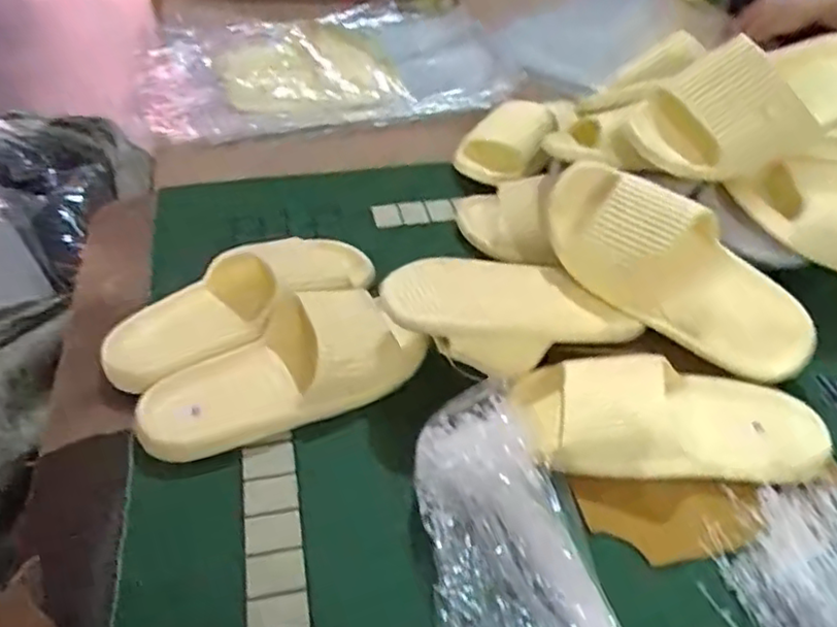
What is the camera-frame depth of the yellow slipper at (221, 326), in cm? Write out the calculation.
Edges: (101, 367), (358, 248)
Actual size parallel to the image plane ≈ 25.6 cm
Apparent size = √((358 - 101)² + (367 - 248)²) = 283 px
Focal length ≈ 690 px
Distance = focal length · actual size / apparent size = 690 · 25.6 / 283 = 62.4 cm
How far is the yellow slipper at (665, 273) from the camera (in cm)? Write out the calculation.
Edges: (548, 194), (815, 347)
Actual size parallel to the image plane ≈ 26.3 cm
Apparent size = √((815 - 548)² + (347 - 194)²) = 308 px
Distance = focal length · actual size / apparent size = 690 · 26.3 / 308 = 58.9 cm
